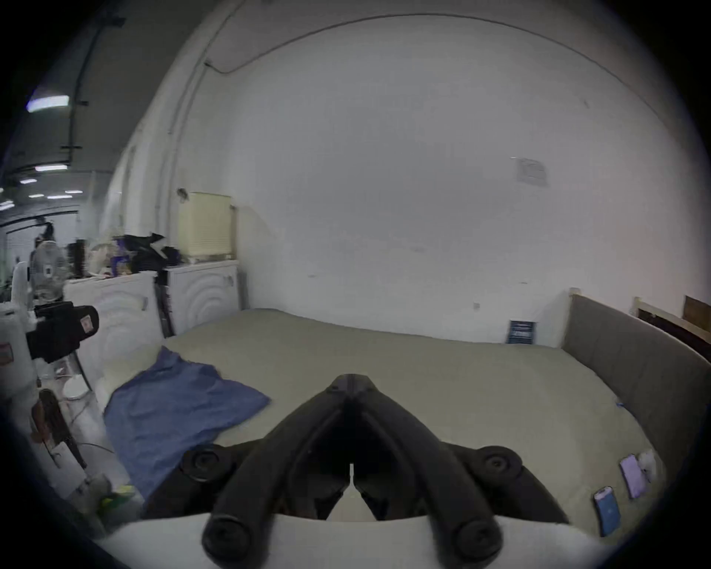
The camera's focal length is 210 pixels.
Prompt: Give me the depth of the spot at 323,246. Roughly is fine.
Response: 1269 millimetres.

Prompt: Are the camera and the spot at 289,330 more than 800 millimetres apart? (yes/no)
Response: Yes.

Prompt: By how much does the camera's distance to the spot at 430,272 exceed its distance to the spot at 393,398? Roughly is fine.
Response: 491 millimetres.

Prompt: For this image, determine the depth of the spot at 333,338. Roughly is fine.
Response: 1051 millimetres.

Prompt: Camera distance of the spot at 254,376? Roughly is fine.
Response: 651 millimetres.

